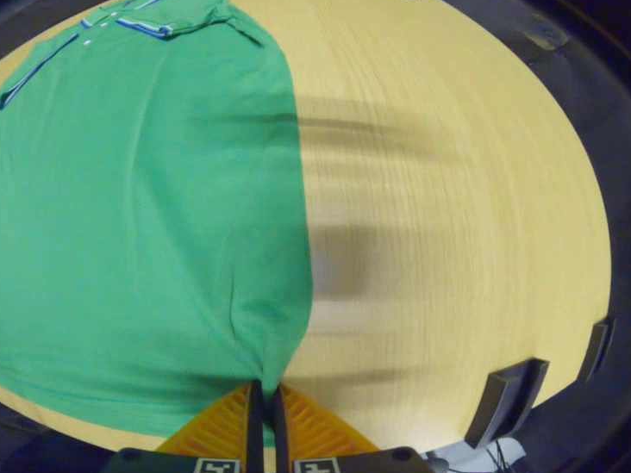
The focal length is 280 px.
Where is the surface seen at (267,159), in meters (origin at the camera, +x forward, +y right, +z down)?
(0.138, -0.024, -0.046)

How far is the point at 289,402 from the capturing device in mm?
103

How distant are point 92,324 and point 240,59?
0.215 m

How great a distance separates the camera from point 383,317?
0.430ft

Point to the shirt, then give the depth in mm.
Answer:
(134,206), 124 mm

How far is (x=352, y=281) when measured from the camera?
0.435 ft

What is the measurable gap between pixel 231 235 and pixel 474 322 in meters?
0.148

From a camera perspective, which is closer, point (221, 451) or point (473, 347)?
point (221, 451)

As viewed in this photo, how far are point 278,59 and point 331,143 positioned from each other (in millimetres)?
90

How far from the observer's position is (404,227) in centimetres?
14.0

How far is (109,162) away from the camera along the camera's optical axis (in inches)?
4.95

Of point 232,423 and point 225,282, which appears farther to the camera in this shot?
point 225,282

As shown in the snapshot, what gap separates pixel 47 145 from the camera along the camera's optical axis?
12.0 cm

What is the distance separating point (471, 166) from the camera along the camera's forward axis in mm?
154

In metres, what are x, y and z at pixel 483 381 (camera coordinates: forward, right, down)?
(0.132, 0.118, 0.100)

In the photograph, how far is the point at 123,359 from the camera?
109mm

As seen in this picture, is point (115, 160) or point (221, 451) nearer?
point (221, 451)

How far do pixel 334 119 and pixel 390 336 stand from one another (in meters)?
0.138

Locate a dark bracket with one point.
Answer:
(509, 400)
